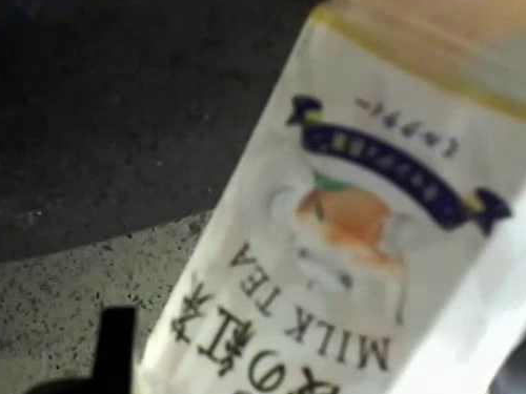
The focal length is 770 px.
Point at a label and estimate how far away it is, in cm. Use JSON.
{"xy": [420, 197], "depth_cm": 11.7}
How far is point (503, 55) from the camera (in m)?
0.112
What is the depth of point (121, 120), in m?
0.195
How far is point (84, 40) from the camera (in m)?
0.151
